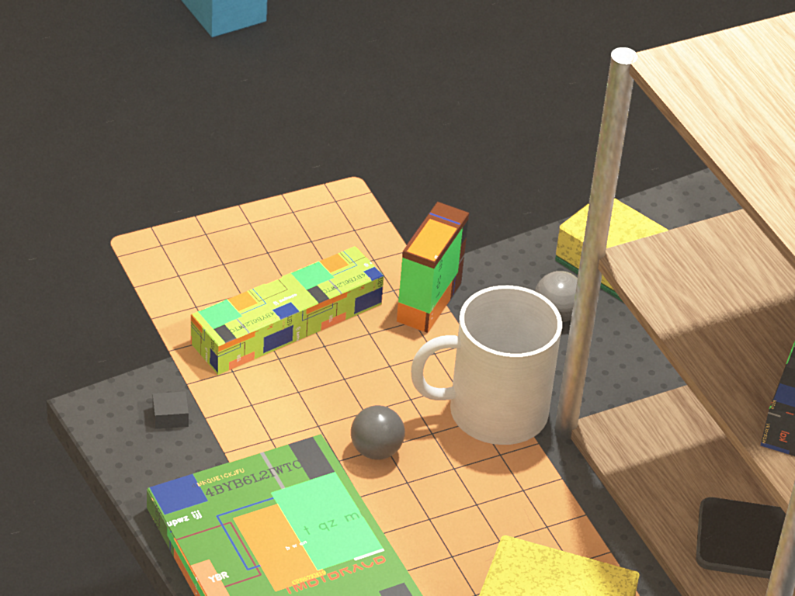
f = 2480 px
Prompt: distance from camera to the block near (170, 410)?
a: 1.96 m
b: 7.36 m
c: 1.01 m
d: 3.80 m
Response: a

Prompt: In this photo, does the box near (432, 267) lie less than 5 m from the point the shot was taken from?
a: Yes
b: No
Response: a

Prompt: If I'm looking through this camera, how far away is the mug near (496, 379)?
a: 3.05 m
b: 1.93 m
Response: b

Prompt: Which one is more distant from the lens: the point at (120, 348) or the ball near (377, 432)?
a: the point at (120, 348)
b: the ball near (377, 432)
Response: a

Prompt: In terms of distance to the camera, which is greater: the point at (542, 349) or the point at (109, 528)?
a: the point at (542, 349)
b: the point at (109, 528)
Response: b

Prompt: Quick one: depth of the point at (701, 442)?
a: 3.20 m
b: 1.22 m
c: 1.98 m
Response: c

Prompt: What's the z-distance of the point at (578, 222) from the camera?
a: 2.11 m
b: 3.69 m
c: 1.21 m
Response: a

